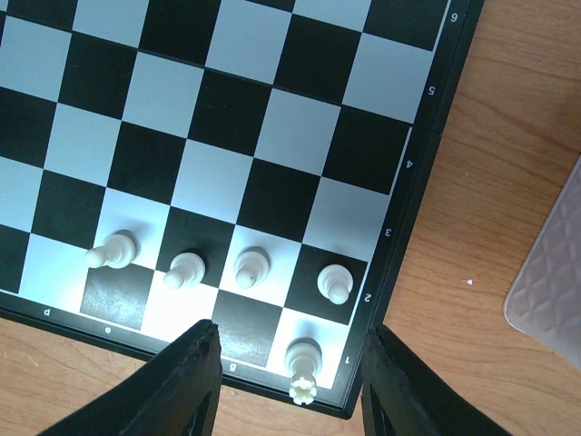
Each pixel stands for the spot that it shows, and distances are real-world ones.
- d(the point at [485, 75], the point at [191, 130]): 0.14 meters
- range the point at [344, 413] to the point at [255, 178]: 0.12 meters
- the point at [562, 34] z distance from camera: 0.16 meters
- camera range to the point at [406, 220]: 0.16 meters
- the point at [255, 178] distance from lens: 0.16 meters
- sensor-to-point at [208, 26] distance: 0.16 meters
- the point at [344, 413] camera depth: 0.17 meters
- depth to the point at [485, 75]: 0.17 meters
